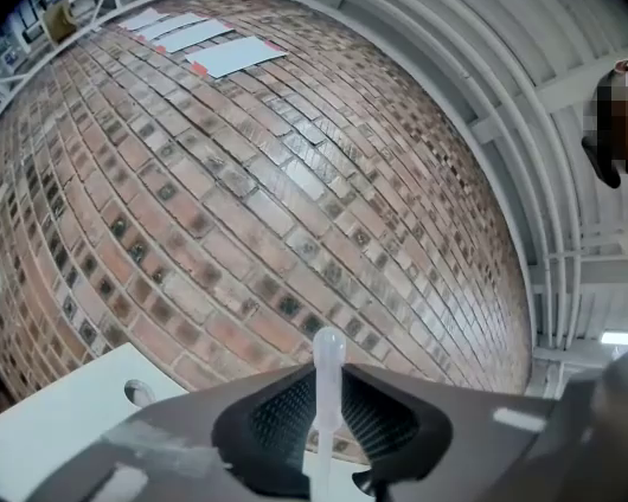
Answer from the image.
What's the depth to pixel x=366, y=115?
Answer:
Approximately 54.2 cm.
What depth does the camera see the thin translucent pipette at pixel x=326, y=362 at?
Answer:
Approximately 9.2 cm.
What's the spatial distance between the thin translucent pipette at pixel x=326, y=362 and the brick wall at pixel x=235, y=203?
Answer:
Approximately 36.8 cm.
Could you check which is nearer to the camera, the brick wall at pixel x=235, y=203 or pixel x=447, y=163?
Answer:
The brick wall at pixel x=235, y=203.
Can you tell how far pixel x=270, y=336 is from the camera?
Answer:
Approximately 34.5 cm.
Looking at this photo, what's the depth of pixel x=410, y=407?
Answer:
Approximately 4.3 cm.
